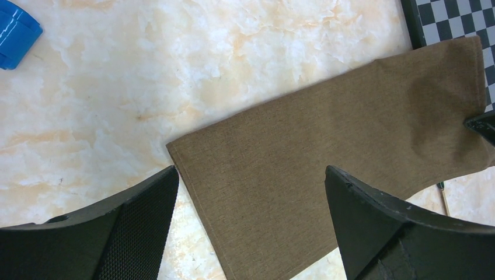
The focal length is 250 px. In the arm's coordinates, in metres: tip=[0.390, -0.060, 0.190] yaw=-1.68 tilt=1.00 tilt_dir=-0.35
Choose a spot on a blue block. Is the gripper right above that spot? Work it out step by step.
Blue block: pixel (15, 35)
Going straight down, the gripper lands at: (203, 166)
Gap right in the image ≈ -0.177 m
Gap up in the image ≈ 0.119 m
Image right, in the arm's axes = (cos(yaw), sin(yaw)) = (cos(-1.68), sin(-1.68)) = (-0.109, -0.994)
Image up, in the arm's axes = (-sin(yaw), cos(yaw)) = (0.994, -0.109)
Move = gap right × image right + gap up × image up = -0.177 × (-0.109, -0.994) + 0.119 × (0.994, -0.109) = (0.138, 0.163) m
New position = tip + move = (0.390, -0.060) + (0.138, 0.163) = (0.528, 0.103) m
Distance to move = √(0.138² + 0.163²) = 0.214 m
Lined up (within 0.02 m)? 0.214 ≥ 0.02, so no
